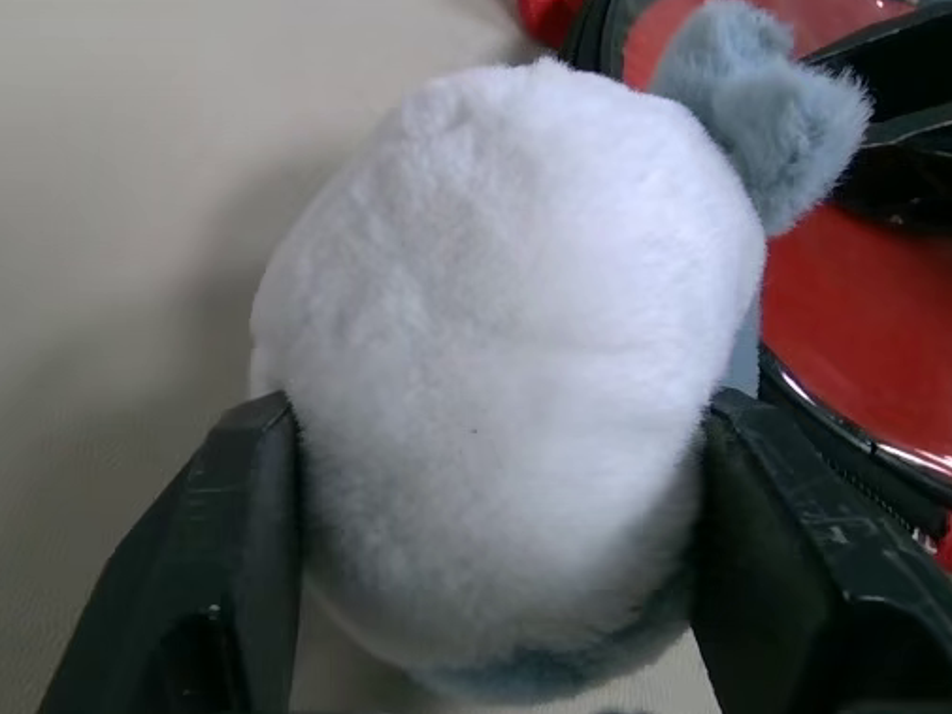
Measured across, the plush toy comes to 58 mm.
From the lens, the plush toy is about 76 mm away.
